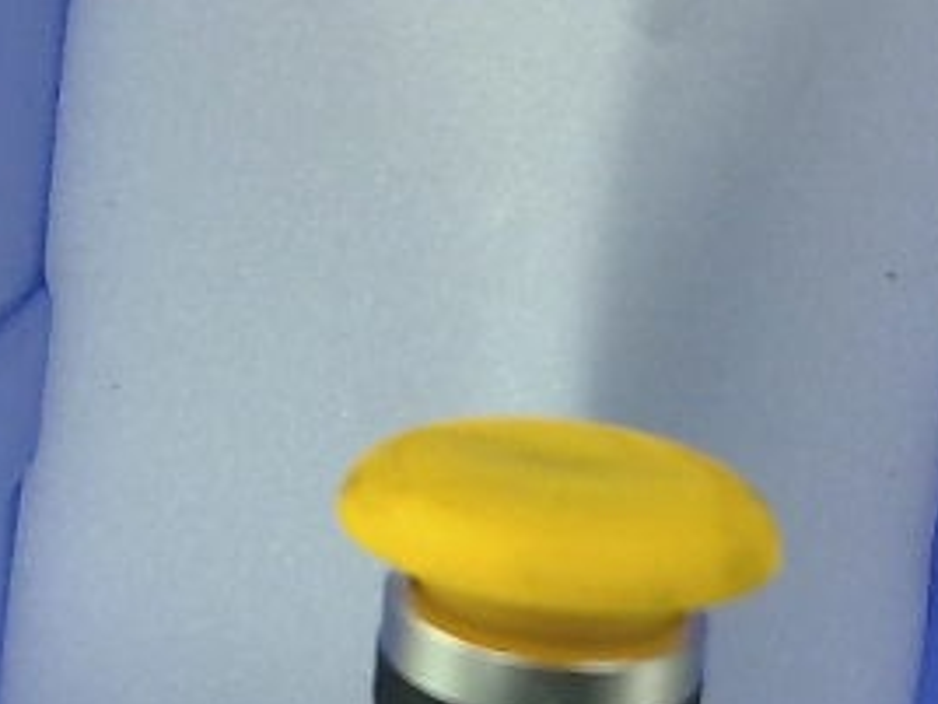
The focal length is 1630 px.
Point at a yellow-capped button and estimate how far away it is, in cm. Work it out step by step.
Position in the image: (558, 541)
Opposite edges: (355, 537), (778, 537)
Size in pixels = 778 − 355 = 423 px
Actual size ≈ 3.9 cm
Depth = focal length × actual size / size in pixels = 1630 × 3.9 / 423 = 15.0 cm
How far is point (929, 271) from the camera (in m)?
0.293
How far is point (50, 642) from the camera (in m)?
0.301
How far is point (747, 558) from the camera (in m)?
0.147
